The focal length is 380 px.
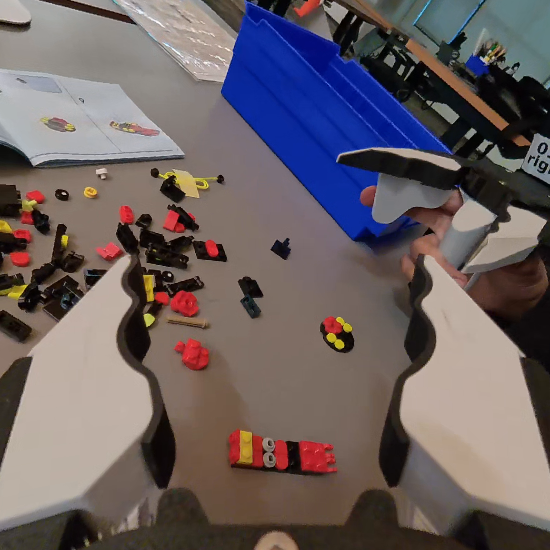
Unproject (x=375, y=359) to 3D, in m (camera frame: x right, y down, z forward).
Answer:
(0.086, 0.073, 0.317)

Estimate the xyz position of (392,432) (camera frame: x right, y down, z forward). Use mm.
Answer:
(23, 31, 73)

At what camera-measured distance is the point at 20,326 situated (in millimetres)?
185

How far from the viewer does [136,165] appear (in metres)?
0.325

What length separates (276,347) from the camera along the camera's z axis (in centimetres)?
26.9

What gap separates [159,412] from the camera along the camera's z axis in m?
0.074

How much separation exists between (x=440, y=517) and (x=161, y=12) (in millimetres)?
705

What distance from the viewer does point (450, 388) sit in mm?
77

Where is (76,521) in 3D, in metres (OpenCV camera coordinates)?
(-0.030, 0.038, 0.057)

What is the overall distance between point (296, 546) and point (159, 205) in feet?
0.933

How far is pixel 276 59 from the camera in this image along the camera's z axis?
438 mm

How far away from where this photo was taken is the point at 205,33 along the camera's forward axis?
24.98 inches

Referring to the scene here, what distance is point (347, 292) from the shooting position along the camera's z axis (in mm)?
361

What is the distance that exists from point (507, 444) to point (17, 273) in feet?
0.717

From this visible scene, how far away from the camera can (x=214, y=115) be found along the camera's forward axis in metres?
0.461
